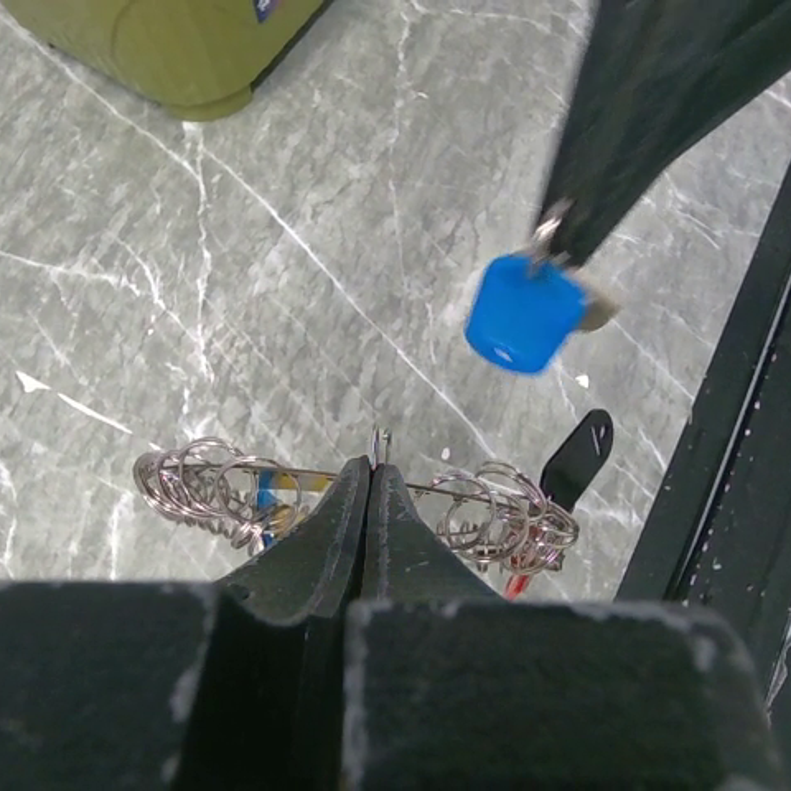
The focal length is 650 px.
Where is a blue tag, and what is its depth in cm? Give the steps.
Location: (526, 312)
Opposite edges: (479, 292), (567, 336)
Apparent size = sqrt((567 - 479)^2 + (336 - 292)^2) = 98 px
True size: about 2.0 cm
Depth = focal length * true size / apparent size = 650 * 2.0 / 98 = 13.3 cm
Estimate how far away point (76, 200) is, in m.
0.493
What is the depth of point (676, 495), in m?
0.417
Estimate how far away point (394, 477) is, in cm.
13.2
